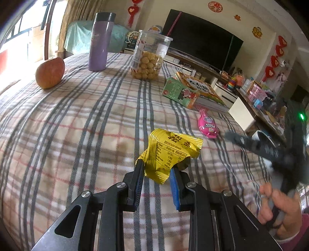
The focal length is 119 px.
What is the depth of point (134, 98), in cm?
24.7
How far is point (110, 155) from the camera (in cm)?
14.3
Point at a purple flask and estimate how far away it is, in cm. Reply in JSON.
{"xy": [99, 41], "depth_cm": 23.8}
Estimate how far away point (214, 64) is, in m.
1.439
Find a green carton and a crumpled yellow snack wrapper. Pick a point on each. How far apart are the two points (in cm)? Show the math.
Green carton: at (180, 93), depth ≈ 27.4 cm
Crumpled yellow snack wrapper: at (170, 152), depth ≈ 10.7 cm
Difference across the image ≈ 12.3 cm
Depth difference = 27.4 - 10.7 = 16.7 cm
Total distance = √(difference across the image² + depth difference²) = √(12.3² + 16.7²) = 20.7 cm
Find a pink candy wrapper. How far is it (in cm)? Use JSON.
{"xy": [208, 124], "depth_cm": 22.7}
